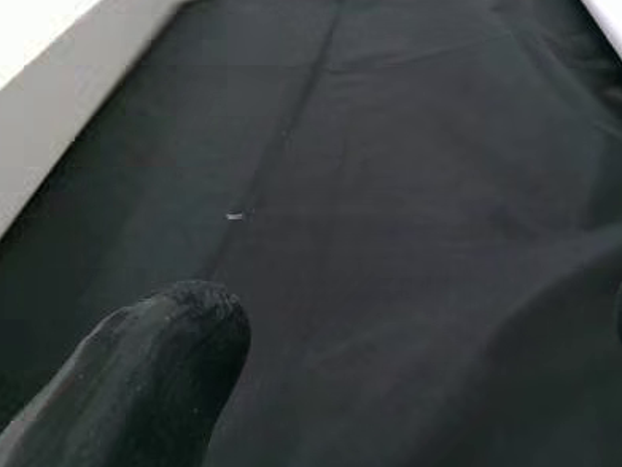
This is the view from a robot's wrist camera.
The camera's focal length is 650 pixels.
### Looking at this photo, is the point at [248, 81] or the point at [136, 281] farther from where the picture was taken?
the point at [248, 81]

### Tell me the distance from the viewpoint to the point at [554, 458]. Give it in millimeters.
about 142 mm

### Which of the point at [446, 404] and the point at [237, 361] is at the greater distance from the camera?
the point at [446, 404]

### What's the camera depth reading for the point at [151, 73], in millimeters?
about 343 mm

### Let me check the distance from the point at [248, 81] to the point at [151, 73]. Give it in millimeters.
about 52 mm

### What's the distance between the point at [136, 281] and the point at [237, 361], in millimeters?
about 117 mm

